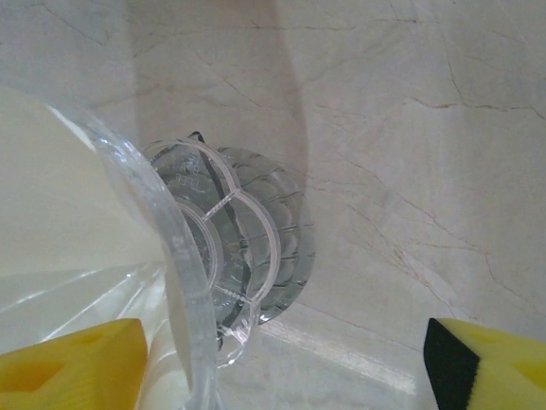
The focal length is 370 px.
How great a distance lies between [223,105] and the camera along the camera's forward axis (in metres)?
0.24

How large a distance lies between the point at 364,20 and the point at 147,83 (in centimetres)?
15.0

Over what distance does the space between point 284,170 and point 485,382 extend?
0.18 m

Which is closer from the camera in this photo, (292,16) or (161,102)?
(292,16)

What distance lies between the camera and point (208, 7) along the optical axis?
24.4cm

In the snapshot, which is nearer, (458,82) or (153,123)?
(458,82)

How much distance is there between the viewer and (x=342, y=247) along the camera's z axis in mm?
231

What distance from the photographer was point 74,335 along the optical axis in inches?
3.22

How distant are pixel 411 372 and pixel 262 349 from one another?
0.09 m

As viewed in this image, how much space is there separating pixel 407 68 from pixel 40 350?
8.71 inches

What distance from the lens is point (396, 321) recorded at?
0.741 feet

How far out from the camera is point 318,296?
0.773 ft

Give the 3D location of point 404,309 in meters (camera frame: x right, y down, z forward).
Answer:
(0.080, 0.063, 0.225)

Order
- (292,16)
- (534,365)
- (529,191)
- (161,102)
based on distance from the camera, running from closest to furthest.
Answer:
(534,365) < (529,191) < (292,16) < (161,102)

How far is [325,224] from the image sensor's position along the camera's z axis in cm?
23.3

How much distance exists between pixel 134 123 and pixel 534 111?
250 millimetres

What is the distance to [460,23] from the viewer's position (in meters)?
0.21

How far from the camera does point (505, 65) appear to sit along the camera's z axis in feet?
0.68

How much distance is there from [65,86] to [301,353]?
0.819ft

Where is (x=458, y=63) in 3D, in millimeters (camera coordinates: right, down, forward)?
(109, -82, 212)

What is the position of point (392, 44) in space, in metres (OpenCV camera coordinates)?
(0.072, -0.097, 0.220)

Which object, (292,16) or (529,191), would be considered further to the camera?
(292,16)

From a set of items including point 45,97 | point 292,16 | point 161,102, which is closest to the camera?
point 292,16
